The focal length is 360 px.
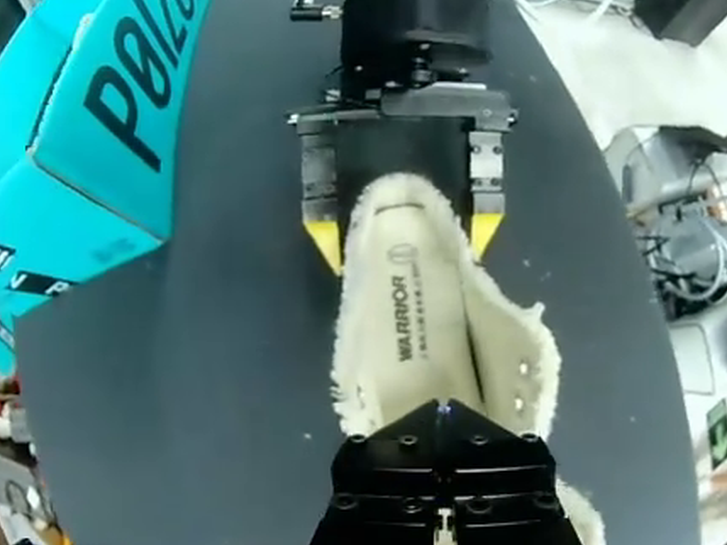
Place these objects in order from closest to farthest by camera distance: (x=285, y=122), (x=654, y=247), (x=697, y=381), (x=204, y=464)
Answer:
(x=204, y=464) < (x=285, y=122) < (x=697, y=381) < (x=654, y=247)

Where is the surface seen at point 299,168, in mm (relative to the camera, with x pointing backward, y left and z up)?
(-266, 52, 79)

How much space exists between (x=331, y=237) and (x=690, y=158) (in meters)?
1.11

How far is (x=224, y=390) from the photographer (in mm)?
236

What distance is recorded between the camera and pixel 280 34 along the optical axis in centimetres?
30.1

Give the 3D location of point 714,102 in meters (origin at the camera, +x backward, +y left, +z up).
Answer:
(-1.102, -1.891, 1.020)

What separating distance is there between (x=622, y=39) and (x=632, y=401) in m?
1.94

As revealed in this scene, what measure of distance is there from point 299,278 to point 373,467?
0.18 metres

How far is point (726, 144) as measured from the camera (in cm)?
56.2

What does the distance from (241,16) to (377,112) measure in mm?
276

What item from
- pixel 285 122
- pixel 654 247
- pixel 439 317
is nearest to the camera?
pixel 439 317

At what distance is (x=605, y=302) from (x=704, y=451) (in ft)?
4.47

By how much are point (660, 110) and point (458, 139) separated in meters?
1.61

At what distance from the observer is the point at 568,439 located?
0.21 meters

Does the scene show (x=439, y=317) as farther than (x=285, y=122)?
No

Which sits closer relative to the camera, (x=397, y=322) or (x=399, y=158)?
(x=397, y=322)

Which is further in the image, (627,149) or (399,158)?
(627,149)

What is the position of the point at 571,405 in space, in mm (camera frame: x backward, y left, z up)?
(-217, -148, -99)

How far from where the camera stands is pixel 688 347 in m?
0.61

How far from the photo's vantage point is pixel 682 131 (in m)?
0.58

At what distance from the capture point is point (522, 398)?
130 mm

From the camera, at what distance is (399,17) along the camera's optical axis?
4.86 inches

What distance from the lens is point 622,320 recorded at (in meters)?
0.23
